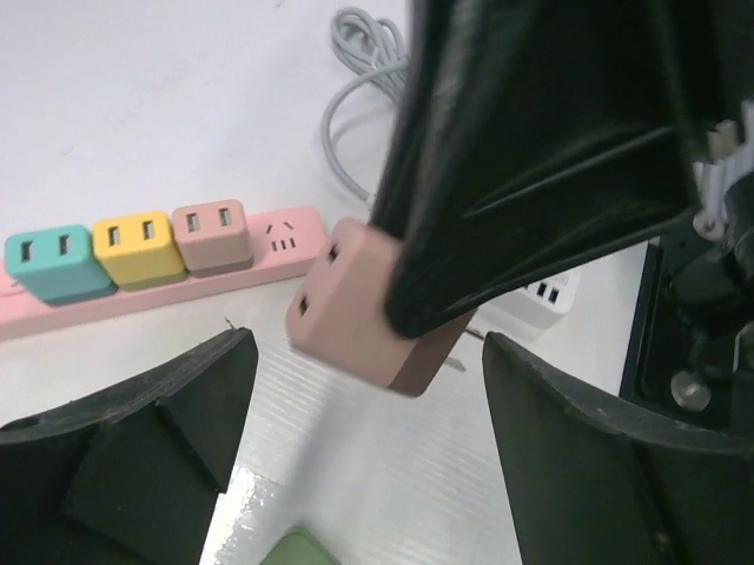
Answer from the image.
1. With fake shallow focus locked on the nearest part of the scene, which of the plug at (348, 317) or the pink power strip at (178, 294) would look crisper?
the plug
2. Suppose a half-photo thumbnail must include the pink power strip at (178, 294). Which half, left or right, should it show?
left
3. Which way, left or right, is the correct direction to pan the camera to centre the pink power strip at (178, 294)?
left
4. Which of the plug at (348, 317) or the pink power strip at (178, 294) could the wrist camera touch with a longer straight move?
the pink power strip
